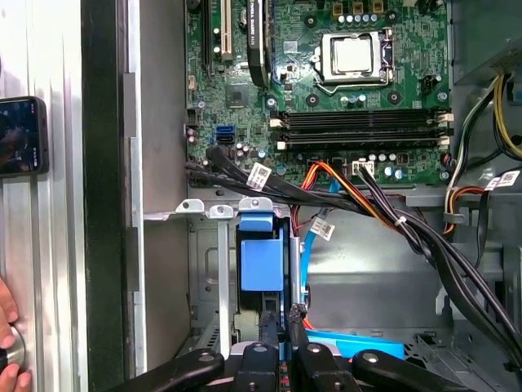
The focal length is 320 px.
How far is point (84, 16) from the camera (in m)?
0.153
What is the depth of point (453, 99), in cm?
30.2
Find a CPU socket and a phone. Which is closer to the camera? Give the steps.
CPU socket: at (351, 59), depth: about 29.3 cm
Phone: at (24, 154), depth: about 32.4 cm
Compare the depths: 29.3 < 32.4
Closer: CPU socket
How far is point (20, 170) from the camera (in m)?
0.325
